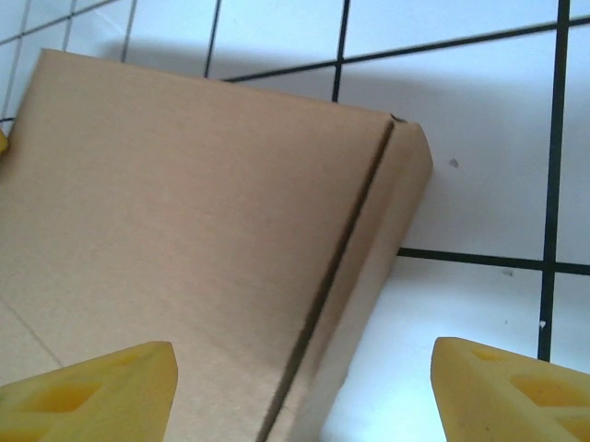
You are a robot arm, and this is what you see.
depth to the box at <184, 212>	164 millimetres
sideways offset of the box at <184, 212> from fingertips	left 52 millimetres
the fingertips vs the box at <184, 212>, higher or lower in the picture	lower
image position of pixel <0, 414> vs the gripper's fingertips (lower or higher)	lower
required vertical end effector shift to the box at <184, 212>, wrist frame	up 4 millimetres
